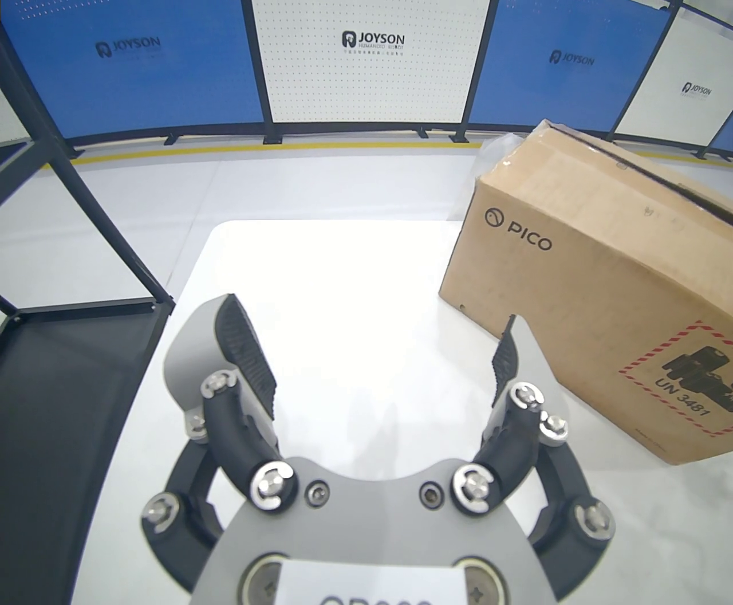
How far does the camera sit from the surface at <297, 225>? Answer in a sentence.
That's 43.9 cm.
Tell me the distance between the surface at <297, 225> and the point at <345, 276>. Tell me briefly.
Just about 13.6 cm.
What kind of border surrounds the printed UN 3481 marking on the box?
The marking is surrounded by a border of red diagonal dashes.
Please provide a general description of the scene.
A two-fingered robotic gripper extends over a white surface, with a cardboard box resting to the right. A dark-framed rack or shelf stands on the left. In the background, a row of panels encloses a pale floor.
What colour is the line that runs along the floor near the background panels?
The line along the floor is yellow.
